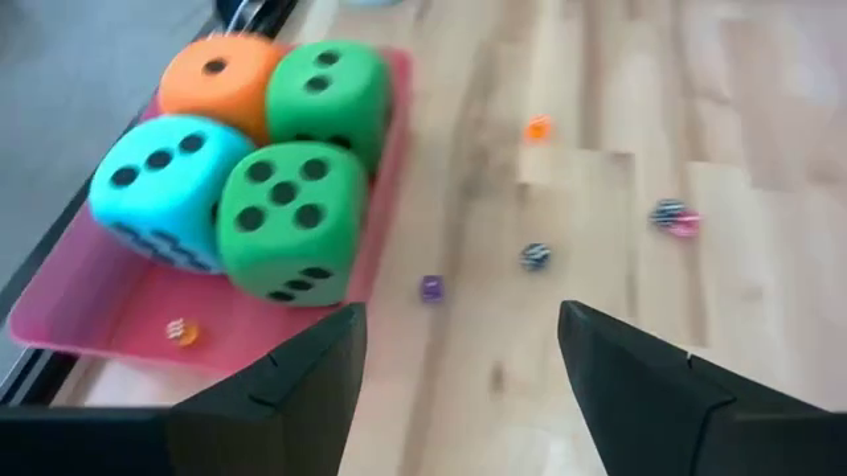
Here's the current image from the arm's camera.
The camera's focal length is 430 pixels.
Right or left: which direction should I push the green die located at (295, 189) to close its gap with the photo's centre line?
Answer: right
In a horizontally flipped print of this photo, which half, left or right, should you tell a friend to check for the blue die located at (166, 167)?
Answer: right
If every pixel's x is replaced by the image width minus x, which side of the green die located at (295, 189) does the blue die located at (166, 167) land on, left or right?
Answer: right
